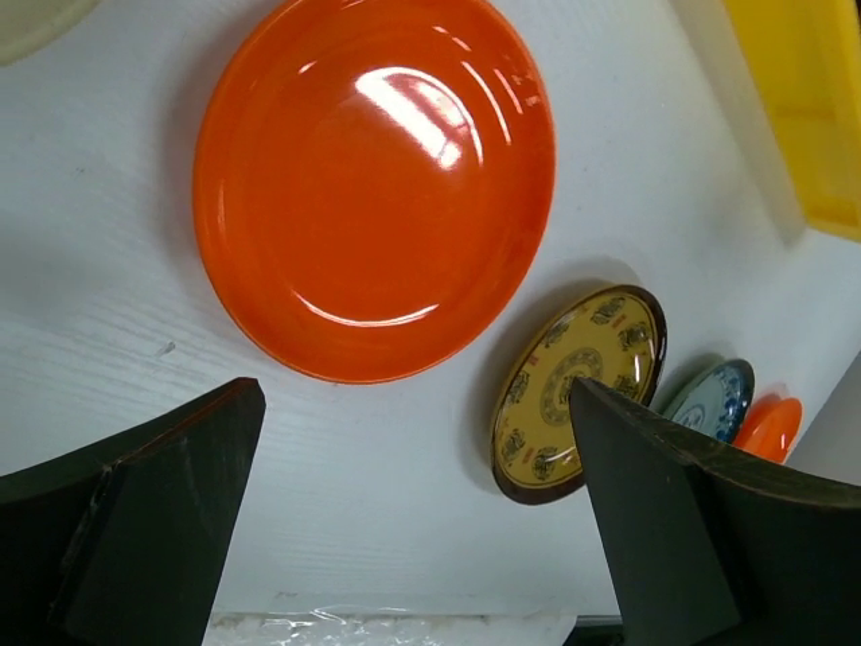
Quick check: fingertips to the orange plate near (374, 182), along the approach axis, how far? That'd be 0.089 m.
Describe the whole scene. A wrist or gripper camera looks down at a white surface, with two dark gripper fingers reaching in from the lower left and lower right. A glossy orange plate sits near the top, and a patterned yellow-brown dish with a dark rim, a blue-and-white patterned dish and another orange item are to the lower right. Part of a yellow object shows in the upper right corner, and the edge of a pale rounded item shows in the upper left.
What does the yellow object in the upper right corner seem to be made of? It seems to be made of plastic.
Tell me the sideways offset of the orange plate near (374, 182) relative to the end effector. Close to 0.017 m left.
